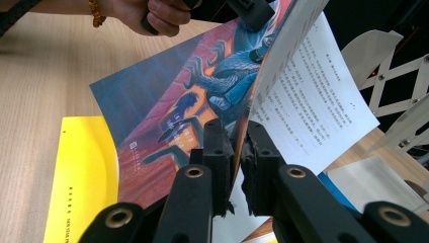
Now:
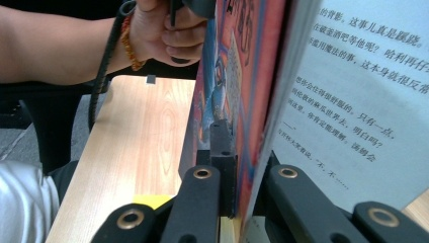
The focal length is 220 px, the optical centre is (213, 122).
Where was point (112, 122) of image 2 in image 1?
[21, 49]
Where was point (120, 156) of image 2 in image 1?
[40, 87]
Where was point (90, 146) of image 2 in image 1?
out of view
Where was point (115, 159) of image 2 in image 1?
[33, 90]
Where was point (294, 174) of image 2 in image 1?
on the gripper
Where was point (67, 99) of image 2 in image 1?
out of view
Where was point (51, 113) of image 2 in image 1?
out of view
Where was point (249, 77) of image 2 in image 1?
moved
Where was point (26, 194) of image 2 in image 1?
out of view
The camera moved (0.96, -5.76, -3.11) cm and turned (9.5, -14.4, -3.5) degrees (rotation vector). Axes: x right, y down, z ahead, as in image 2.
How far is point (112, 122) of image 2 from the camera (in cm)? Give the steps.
Match in image 1: (21, 49)
Lens distortion: small
Without the rotation = (21, 49) rotated by (-9.5, 14.4, 3.5) degrees = (110, 88)
Parallax in y = 88 - 122 = -34 px
Pixels from centre = 88 - 122 = -34 px
Depth = (focal length * move down - pixels from centre * move ahead) / parallax = (220 * (-5.76) - (-34) * (-3.11)) / (-34) = (-1267.2 - 105.74) / (-34) = -1372.94 / (-34) = 40.4 cm
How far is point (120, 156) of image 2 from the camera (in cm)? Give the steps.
Match in image 1: (40, 87)
Lens distortion: small
Without the rotation = (40, 87) rotated by (-9.5, 14.4, 3.5) degrees = (119, 119)
Parallax in y = 119 - 156 = -37 px
Pixels from centre = 119 - 122 = -3 px
Depth = (focal length * move down - pixels from centre * move ahead) / parallax = (220 * (-5.76) - (-3) * (-3.11)) / (-37) = (-1267.2 - 9.33) / (-37) = -1276.53 / (-37) = 34.5 cm
